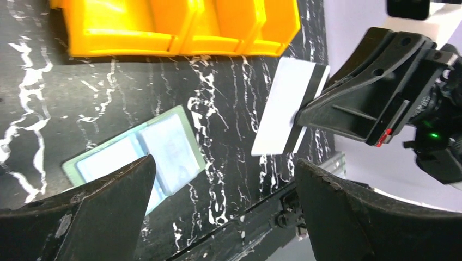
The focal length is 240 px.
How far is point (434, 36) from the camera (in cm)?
20.4
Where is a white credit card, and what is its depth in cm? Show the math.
Position in the image: (301, 77)
Endpoints: (276, 153), (306, 61)
Size in the image = √((306 − 276)² + (153 − 61)²) = 97 px
Physical size ≈ 8.2 cm
Distance from the camera = focal length × physical size ÷ size in the image = 240 × 8.2 ÷ 97 = 20.3 cm
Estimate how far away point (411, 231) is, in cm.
5.5
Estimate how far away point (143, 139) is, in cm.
28.8
